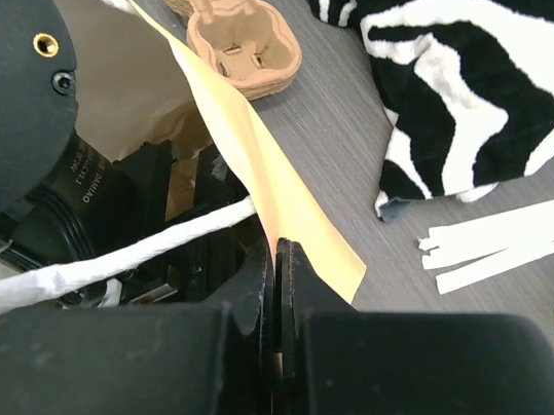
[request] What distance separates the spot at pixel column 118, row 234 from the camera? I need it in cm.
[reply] Around 16.6 centimetres
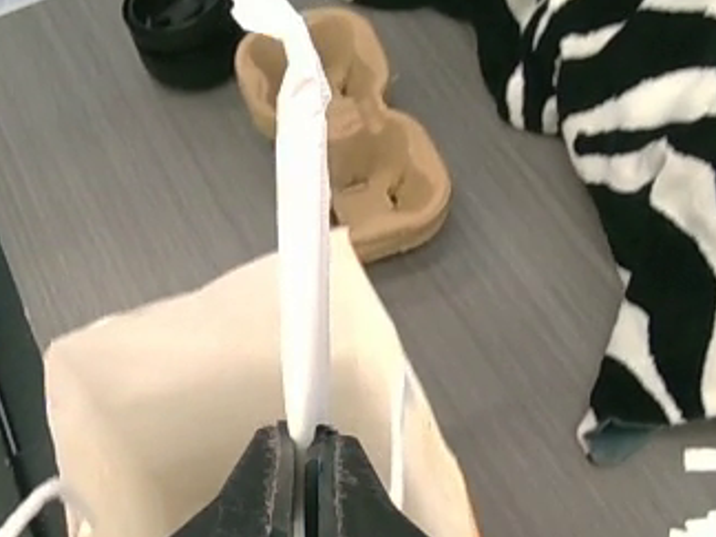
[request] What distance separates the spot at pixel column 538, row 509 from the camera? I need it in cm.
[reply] Around 52.1 centimetres
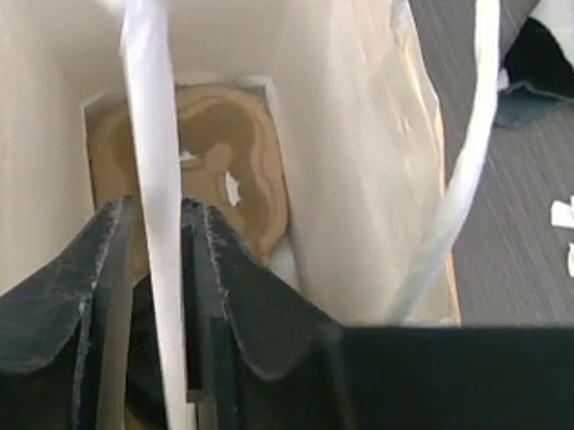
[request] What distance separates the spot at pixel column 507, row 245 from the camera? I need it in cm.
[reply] Around 45.5 centimetres
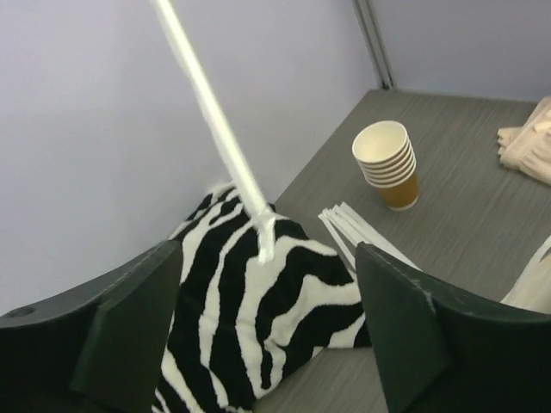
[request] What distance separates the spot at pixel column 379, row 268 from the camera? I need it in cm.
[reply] Around 12.0 centimetres
